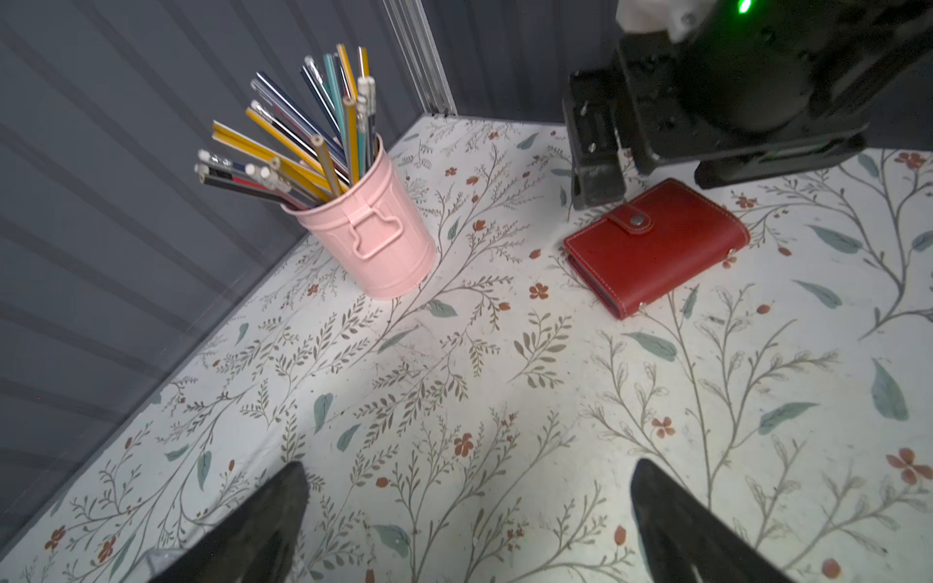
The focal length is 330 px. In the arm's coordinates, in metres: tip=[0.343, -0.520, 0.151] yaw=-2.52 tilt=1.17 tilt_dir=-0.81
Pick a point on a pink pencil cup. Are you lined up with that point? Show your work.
Pink pencil cup: pixel (371, 229)
Where the gripper would land if lowered straight down: (534, 528)
Error right in the image ≈ -0.093 m
Error up in the image ≈ 0.185 m
Image right, in the arm's axes = (cos(yaw), sin(yaw)) = (cos(-2.52), sin(-2.52)) = (-0.813, -0.582)
Image up, in the arm's axes = (-sin(yaw), cos(yaw)) = (0.582, -0.813)
Move = error right × image right + error up × image up = -0.093 × (-0.813, -0.582) + 0.185 × (0.582, -0.813) = (0.183, -0.096) m
Target = tip + move = (0.343, -0.520) + (0.183, -0.096) = (0.526, -0.616) m
Length of the move = √(0.183² + (-0.096)²) = 0.207 m
Lined up (within 0.02 m)? 0.207 ≥ 0.02, so no
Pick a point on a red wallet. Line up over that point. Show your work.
Red wallet: pixel (656, 241)
Where the gripper would land if lowered straight down: (534, 528)
Error right in the image ≈ 0.117 m
Error up in the image ≈ 0.158 m
Image right, in the arm's axes = (cos(yaw), sin(yaw)) = (cos(-2.52), sin(-2.52)) = (-0.813, -0.582)
Image up, in the arm's axes = (-sin(yaw), cos(yaw)) = (0.582, -0.813)
Move = error right × image right + error up × image up = 0.117 × (-0.813, -0.582) + 0.158 × (0.582, -0.813) = (-0.003, -0.197) m
Target = tip + move = (0.343, -0.520) + (-0.003, -0.197) = (0.340, -0.717) m
Length of the move = √((-0.003)² + (-0.197)²) = 0.197 m
Lined up already (within 0.02 m)? 0.197 ≥ 0.02, so no
